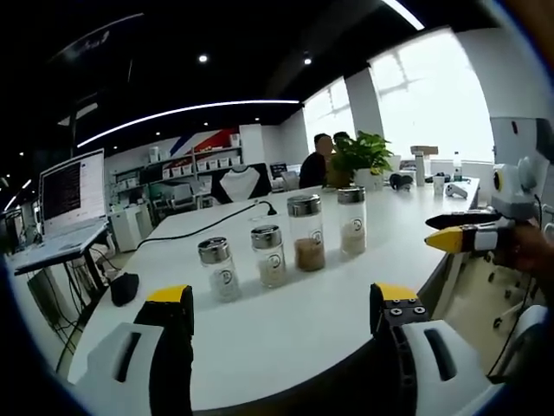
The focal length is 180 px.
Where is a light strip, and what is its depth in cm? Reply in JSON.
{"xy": [248, 101], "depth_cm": 350.0}
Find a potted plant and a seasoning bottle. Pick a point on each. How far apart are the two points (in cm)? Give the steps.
Potted plant: pixel (362, 156), depth ≈ 97.6 cm
Seasoning bottle: pixel (305, 207), depth ≈ 27.5 cm
Difference across the image ≈ 52.4 cm
Depth difference = 97.6 − 27.5 = 70.1 cm
Straight-line distance = √(difference across the image² + depth difference²) = √(52.4² + 70.1²) = 87.5 cm
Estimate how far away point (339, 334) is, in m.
0.16
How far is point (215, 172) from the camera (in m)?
1.40
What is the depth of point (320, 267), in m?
0.30
